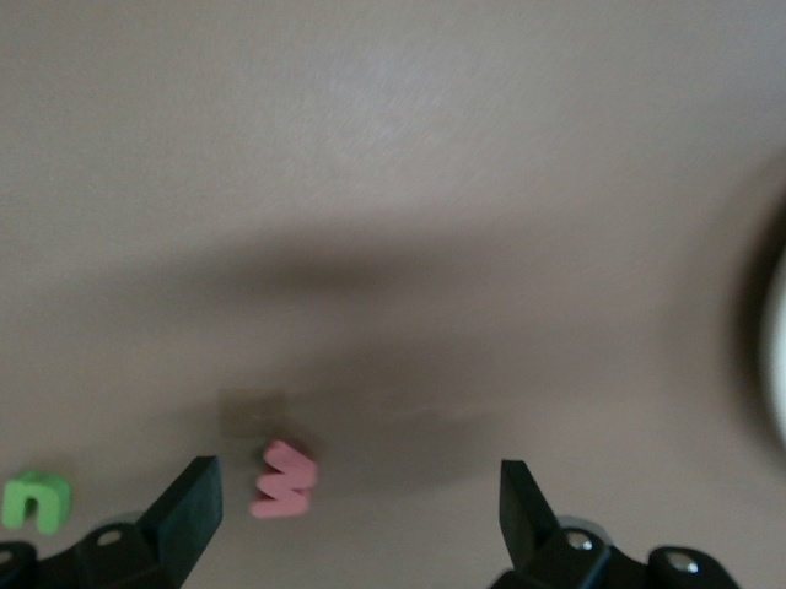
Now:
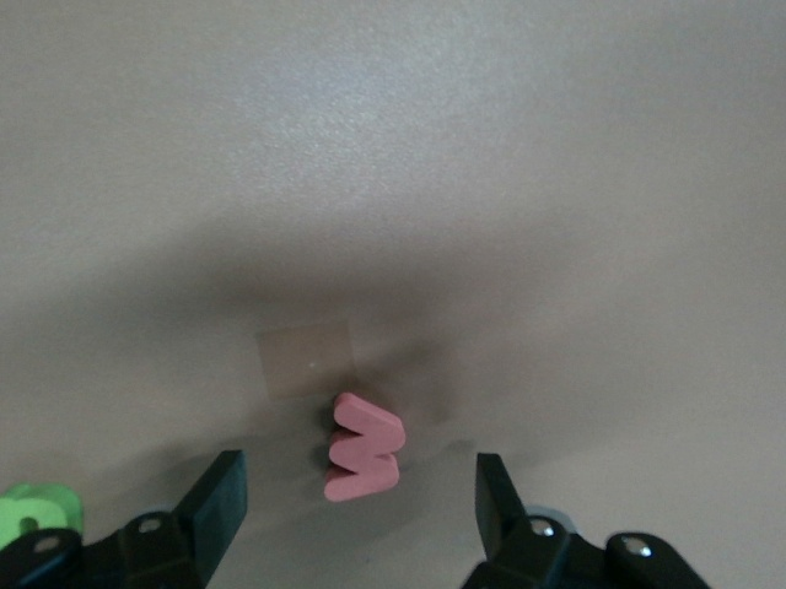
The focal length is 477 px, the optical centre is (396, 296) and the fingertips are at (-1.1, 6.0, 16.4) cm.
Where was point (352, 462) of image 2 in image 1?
[274, 491]
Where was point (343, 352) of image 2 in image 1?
[278, 410]
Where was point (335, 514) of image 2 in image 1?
[259, 528]
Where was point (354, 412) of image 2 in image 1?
[280, 456]
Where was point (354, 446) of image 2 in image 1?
[277, 480]
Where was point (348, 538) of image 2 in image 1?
[266, 546]
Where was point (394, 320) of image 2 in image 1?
[319, 393]
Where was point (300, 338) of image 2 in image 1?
[249, 396]
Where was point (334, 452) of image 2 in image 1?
[262, 482]
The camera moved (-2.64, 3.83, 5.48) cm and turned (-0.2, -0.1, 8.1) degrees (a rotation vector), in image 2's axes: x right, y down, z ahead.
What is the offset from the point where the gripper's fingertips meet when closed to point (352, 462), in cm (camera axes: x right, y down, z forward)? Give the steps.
Same point in image 1: (274, 491)
Lens distortion: small
Without the rotation = (274, 491) rotated by (0.2, 0.1, -8.1) degrees = (304, 504)
Disparity in x = 304 − 352 = -48 px
Pixels from centre = 304 − 396 = -92 px
Depth = (focal length × move right − pixels from centre × move ahead) / disparity = (477 × (-2.64) − (-92) × 5.48) / (-48) = (-1259.28 − (-504.16)) / (-48) = -755.12 / (-48) = 15.7 cm
Right of the camera = (x − centre x) × depth / focal length = (352 − 396) × 15.7 / 477 = -1.4 cm
Down from the camera = (y − centre y) × depth / focal length = (462 − 296) × 15.7 / 477 = 5.5 cm
From the fingertips = (right, down, depth) − fingertips = (-1.4, 5.5, 15.7) − (-1.1, 6.0, 16.4) = (-0.3, -0.5, -0.7) cm
Would closing now pinch that exact spot? yes
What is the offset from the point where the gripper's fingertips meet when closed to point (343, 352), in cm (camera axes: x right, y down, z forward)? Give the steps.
Same point in image 1: (278, 410)
Lens distortion: small
Without the rotation = (278, 410) rotated by (0.2, 0.1, -8.1) degrees = (296, 424)
Disparity in y = 424 − 352 = 72 px
Pixels from centre = 424 − 296 = 128 px
Depth = (focal length × move down − pixels from centre × move ahead) / disparity = (477 × 3.83 − 128 × 5.48) / 72 = (1826.91 − 701.44) / 72 = 1125.47 / 72 = 15.6 cm
Right of the camera = (x − centre x) × depth / focal length = (343 − 396) × 15.6 / 477 = -1.7 cm
Down from the camera = (y − centre y) × depth / focal length = (352 − 296) × 15.6 / 477 = 1.8 cm
From the fingertips = (right, down, depth) − fingertips = (-1.7, 1.8, 15.6) − (-1.1, 6.0, 16.4) = (-0.6, -4.2, -0.8) cm
Would closing now pinch that exact spot? no
